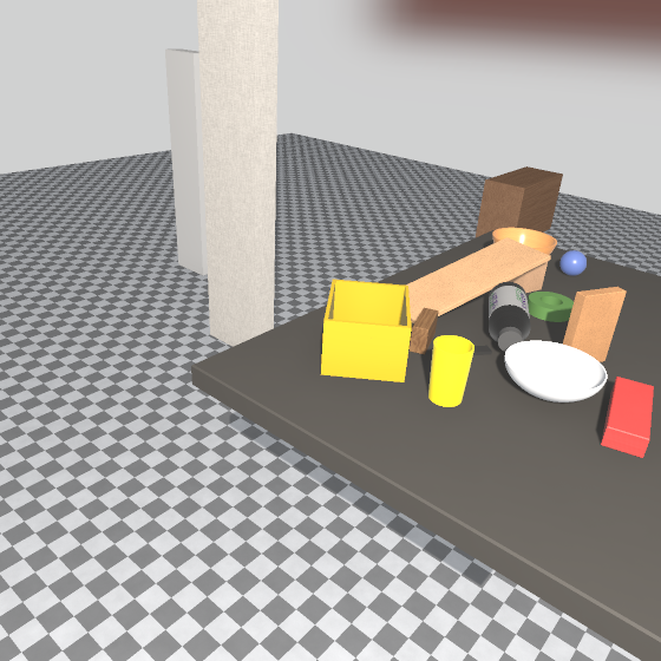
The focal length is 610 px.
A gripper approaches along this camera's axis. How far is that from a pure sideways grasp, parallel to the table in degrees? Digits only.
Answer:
28
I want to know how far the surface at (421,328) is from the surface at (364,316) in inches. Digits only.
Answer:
3.4
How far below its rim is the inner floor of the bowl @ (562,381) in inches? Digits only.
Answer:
1.1
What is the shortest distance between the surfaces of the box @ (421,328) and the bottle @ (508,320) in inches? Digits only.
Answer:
2.6
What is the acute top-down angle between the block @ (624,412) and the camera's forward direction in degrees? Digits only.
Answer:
26
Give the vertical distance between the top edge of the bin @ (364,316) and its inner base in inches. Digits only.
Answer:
2.7
